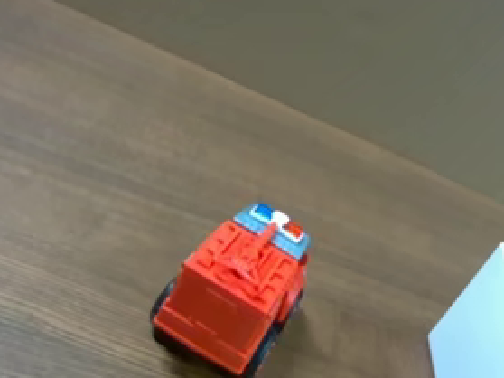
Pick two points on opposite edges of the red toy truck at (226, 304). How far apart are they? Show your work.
True span ≈ 8.5 cm
Edge pixels: (195, 353), (285, 215)
Apparent span = √((285 − 195)² + (353 − 215)²) = 165 px
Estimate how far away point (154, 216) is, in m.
0.386
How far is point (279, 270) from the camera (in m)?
0.291
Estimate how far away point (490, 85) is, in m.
0.594
